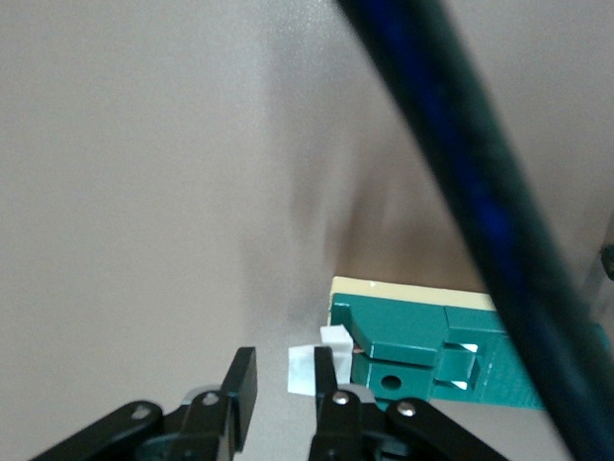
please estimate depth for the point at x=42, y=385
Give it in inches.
10.5in
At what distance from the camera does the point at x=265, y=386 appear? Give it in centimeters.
23.4cm
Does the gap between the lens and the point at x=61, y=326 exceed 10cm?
yes
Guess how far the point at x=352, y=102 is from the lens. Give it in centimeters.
16.4cm
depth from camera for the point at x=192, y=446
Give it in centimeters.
9.0cm
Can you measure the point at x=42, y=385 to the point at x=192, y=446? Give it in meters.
0.244m
